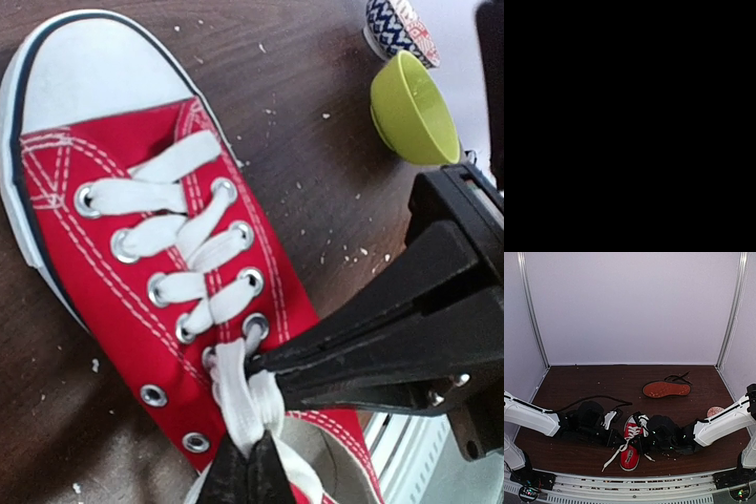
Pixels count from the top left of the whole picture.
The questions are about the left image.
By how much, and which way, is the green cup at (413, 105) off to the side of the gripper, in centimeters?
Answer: From here, 12.7 cm to the right.
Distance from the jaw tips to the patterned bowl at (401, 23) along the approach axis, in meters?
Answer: Roughly 0.282 m ahead of the tips.
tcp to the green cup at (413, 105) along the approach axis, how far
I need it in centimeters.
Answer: I'd say 20.0 cm.
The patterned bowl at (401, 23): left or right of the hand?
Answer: Right, no doubt.
